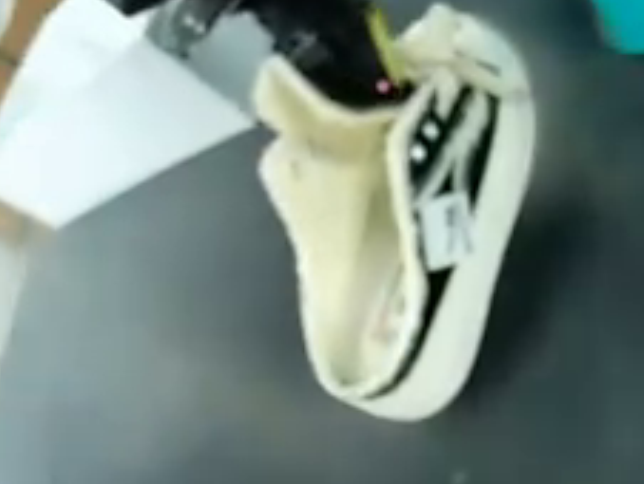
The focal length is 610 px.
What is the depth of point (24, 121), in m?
0.713
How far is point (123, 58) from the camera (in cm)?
45.1
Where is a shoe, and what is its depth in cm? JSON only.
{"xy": [403, 229], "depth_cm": 27.5}
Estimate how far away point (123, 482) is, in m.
0.462
